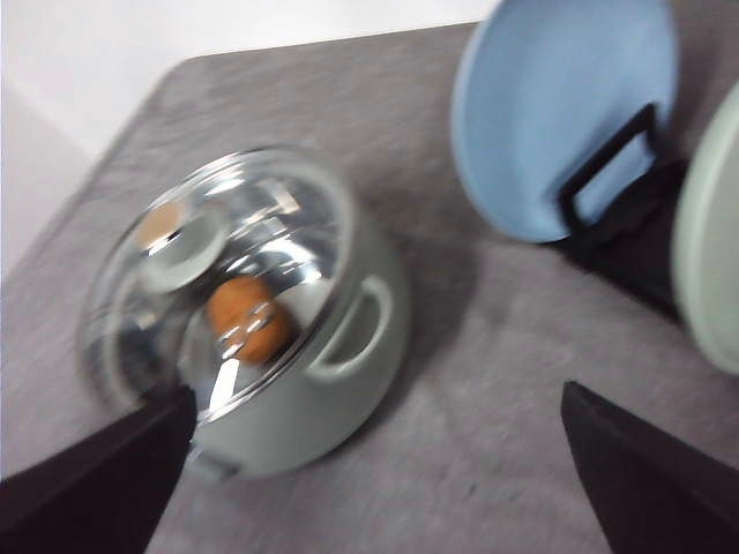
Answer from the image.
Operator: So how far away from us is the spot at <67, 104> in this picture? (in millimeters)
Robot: 1292 mm
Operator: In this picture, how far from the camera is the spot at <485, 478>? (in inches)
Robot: 14.5 in
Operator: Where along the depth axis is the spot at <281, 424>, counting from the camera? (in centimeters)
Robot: 35.1 cm
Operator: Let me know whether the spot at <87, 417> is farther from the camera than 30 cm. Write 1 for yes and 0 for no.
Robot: 1
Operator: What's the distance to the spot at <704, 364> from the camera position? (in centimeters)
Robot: 35.6 cm
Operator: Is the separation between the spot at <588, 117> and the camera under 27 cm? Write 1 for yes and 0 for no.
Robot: 0
